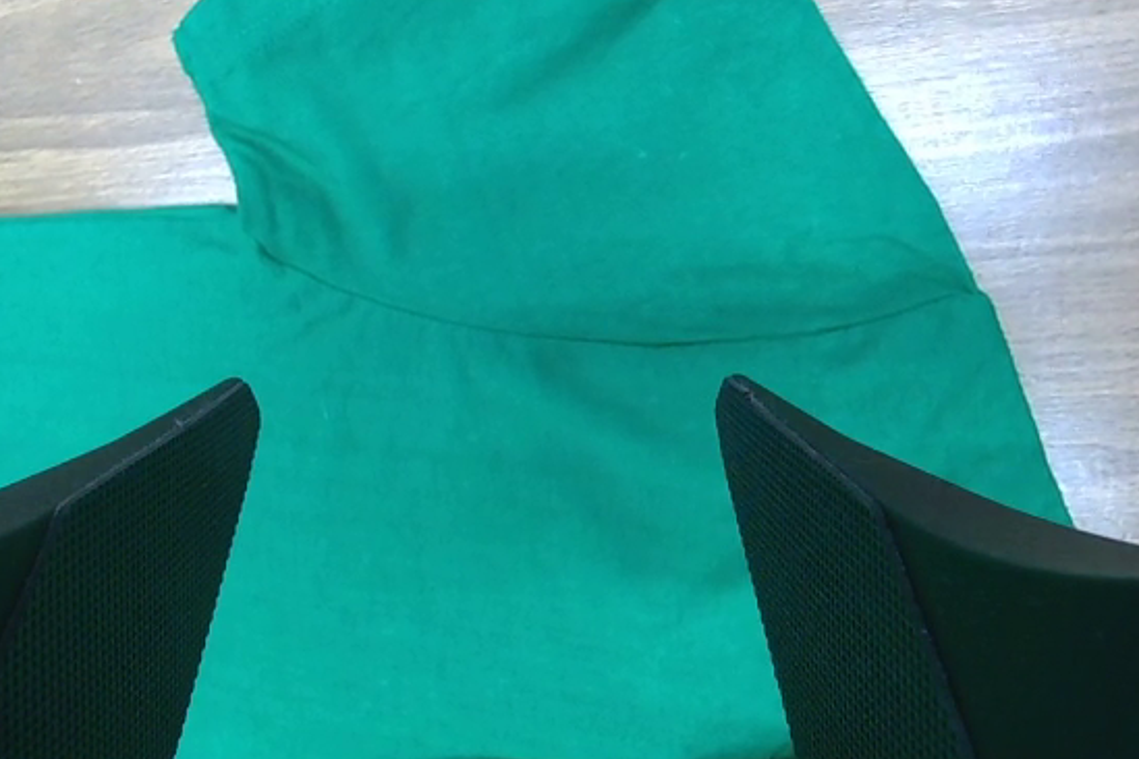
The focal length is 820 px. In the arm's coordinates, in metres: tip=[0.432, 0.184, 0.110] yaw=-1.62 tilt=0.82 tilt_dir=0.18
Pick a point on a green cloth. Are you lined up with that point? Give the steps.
Green cloth: pixel (571, 169)
Going straight down, the gripper lands at: (565, 332)
Gap right in the picture ~ 0.002 m
Gap up in the picture ~ 0.047 m
Picture right, in the arm's axes = (cos(yaw), sin(yaw)) = (cos(-1.62), sin(-1.62)) = (-0.049, -0.999)
Picture up, in the arm's axes = (-sin(yaw), cos(yaw)) = (0.999, -0.049)
Move = gap right * picture right + gap up * picture up = 0.002 * (-0.049, -0.999) + 0.047 * (0.999, -0.049) = (0.047, -0.004) m
Goal = tip + move = (0.432, 0.184) + (0.047, -0.004) = (0.479, 0.180) m
Distance to move = sqrt(0.047**2 + (-0.004)**2) = 0.047 m
Lined up (within 0.02 m)? 0.047 >= 0.02, so no
